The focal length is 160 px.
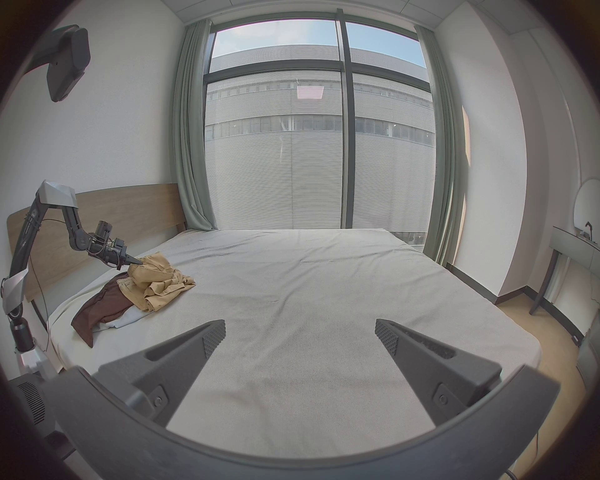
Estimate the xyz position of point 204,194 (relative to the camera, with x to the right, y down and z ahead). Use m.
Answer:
(-0.888, -0.430, 1.347)

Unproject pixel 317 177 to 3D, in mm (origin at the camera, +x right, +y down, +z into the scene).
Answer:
(168, -594, 1481)

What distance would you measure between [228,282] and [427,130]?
7.088 ft

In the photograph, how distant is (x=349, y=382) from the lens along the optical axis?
10.14 inches

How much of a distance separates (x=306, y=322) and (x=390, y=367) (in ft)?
0.811

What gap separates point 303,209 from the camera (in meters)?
1.565

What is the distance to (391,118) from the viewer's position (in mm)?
1199

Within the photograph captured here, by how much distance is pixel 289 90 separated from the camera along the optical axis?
1.215 m

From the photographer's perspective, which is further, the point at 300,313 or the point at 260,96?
the point at 260,96

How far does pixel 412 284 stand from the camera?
0.575m

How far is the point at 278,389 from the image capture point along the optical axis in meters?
0.250

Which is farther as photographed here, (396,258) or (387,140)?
(387,140)

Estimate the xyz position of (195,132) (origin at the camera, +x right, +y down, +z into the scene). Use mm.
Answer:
(-939, -966, 1134)

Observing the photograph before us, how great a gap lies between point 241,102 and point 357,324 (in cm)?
193.3

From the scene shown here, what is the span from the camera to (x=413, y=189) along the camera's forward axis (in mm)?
1385

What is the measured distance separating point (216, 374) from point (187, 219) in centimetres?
150.0

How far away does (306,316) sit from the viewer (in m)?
0.456

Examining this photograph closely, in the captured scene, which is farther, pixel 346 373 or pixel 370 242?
pixel 370 242

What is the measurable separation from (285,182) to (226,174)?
58.9cm

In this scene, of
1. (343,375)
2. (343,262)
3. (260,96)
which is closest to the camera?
(343,375)

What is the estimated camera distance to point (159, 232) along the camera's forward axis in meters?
1.104

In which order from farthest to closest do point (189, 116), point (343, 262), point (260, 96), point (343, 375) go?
1. point (260, 96)
2. point (189, 116)
3. point (343, 262)
4. point (343, 375)

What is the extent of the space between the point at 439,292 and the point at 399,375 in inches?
17.08
